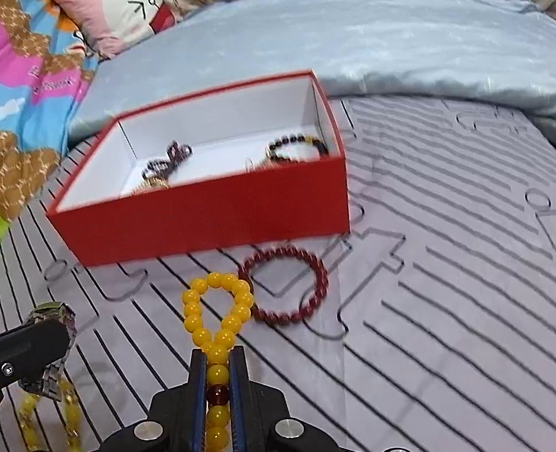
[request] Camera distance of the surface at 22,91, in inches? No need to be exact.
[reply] Roughly 20 inches from the viewpoint.
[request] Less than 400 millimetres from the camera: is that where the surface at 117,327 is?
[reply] Yes.
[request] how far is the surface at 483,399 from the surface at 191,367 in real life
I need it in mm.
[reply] Just about 156 millimetres.
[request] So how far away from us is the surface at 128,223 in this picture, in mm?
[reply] Around 244 millimetres.
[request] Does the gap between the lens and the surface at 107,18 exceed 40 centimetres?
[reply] Yes.
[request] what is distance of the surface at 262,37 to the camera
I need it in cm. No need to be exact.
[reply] The surface at 262,37 sits about 62 centimetres away.
